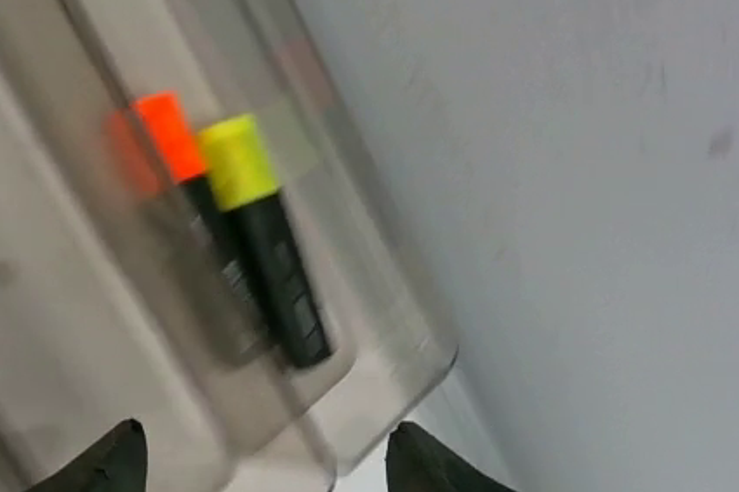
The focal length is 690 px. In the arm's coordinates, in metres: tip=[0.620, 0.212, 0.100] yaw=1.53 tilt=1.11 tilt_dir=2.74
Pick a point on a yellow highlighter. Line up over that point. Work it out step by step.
Yellow highlighter: at (239, 166)
Going straight down, the gripper lands at: (84, 438)
Offset right in the image: about 0.049 m
Offset up in the image: about 0.103 m
Image right, in the arm's axes = (cos(yaw), sin(yaw)) = (cos(1.53), sin(1.53)) = (0.041, 0.999)
Image up, in the arm's axes = (-sin(yaw), cos(yaw)) = (-0.999, 0.041)
Move = offset right * image right + offset up * image up = 0.049 * (0.041, 0.999) + 0.103 * (-0.999, 0.041) = (-0.101, 0.053) m
Target = tip + move = (0.620, 0.212) + (-0.101, 0.053) = (0.519, 0.265) m
Distance to move = sqrt((-0.101)^2 + 0.053^2) = 0.114 m
Lined up to begin with (within 0.02 m)? 0.114 >= 0.02, so no
